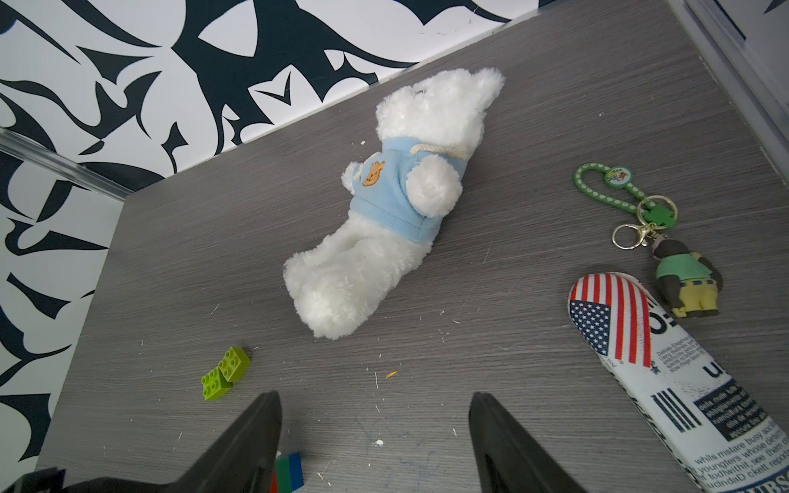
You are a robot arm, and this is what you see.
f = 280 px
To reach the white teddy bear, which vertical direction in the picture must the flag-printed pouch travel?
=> Up
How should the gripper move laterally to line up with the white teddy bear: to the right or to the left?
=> Right
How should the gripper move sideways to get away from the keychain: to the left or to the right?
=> Left
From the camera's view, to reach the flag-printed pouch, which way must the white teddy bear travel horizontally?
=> Right
